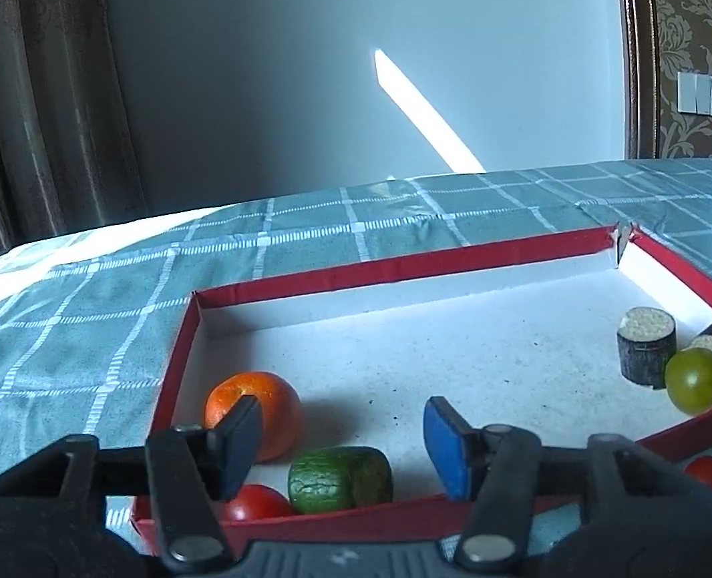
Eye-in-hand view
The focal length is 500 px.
- Depth to the point at (417, 366), please. (in cm)
= 27.0
- Can you tell how far the point at (13, 435) is from the camera? (in cm)
= 23.6
- Which lies at the greater depth: the point at (315, 490) or the point at (175, 49)?
= point at (175, 49)
- How far is the point at (432, 478) from where the picture was taken? (in cm)
= 19.9
- What's the z-distance of the point at (326, 33) from the camera? (in cm)
= 101.8
- Compute the depth of the point at (59, 145) in camera coordinates. (in cm)
= 98.2
- dist the point at (59, 145) to the point at (315, 490)? (in cm)
= 113.2
